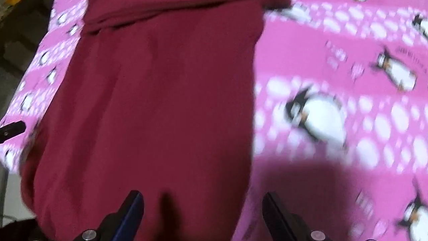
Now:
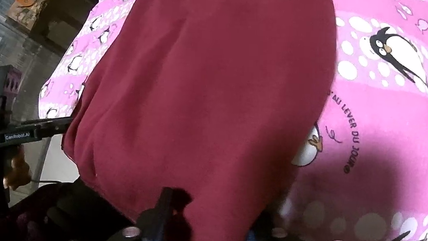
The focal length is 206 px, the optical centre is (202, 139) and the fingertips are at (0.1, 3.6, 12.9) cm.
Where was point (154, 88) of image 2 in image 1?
[94, 152]
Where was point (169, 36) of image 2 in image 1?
[106, 89]
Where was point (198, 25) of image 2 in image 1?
[132, 79]
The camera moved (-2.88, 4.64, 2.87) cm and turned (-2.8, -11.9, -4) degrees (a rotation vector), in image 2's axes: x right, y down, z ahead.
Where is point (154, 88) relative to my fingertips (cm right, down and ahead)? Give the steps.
Match in image 1: (94, 152)
Lens distortion: too large to triangulate
Depth ~ 17.3 cm
Right of the camera ~ -4.2 cm
Down from the camera ~ -4.5 cm
Offset = (right, down, depth) - fingertips = (-4.2, -4.5, 17.3) - (0.1, 3.6, 12.9) = (-4.3, -8.1, 4.4) cm
Would closing now pinch that exact spot? no
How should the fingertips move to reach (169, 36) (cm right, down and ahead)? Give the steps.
Match in image 1: (106, 89)
Lens distortion: too large to triangulate
Depth ~ 20.3 cm
Right of the camera ~ -3.7 cm
Down from the camera ~ -11.3 cm
Offset = (right, down, depth) - fingertips = (-3.7, -11.3, 20.3) - (0.1, 3.6, 12.9) = (-3.8, -14.9, 7.4) cm
Would closing now pinch that exact spot? no
